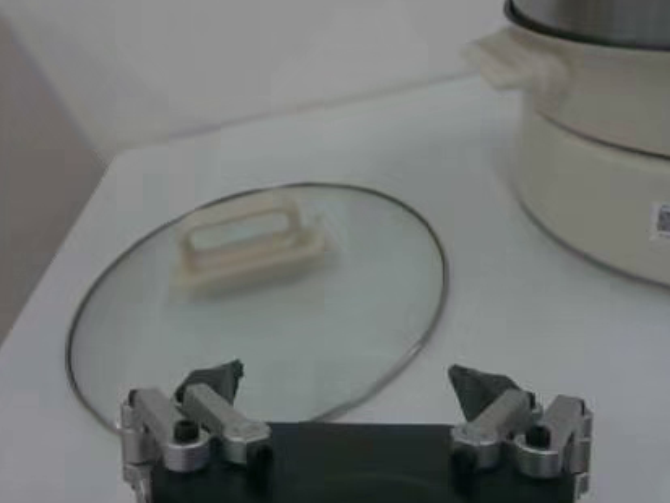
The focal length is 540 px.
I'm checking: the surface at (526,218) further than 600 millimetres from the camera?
nope
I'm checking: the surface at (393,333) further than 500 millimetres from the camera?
nope
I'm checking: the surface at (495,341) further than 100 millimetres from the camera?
yep
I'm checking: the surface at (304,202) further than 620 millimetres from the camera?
nope
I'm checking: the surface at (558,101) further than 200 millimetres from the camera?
yep
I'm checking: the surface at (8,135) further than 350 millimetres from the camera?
yep
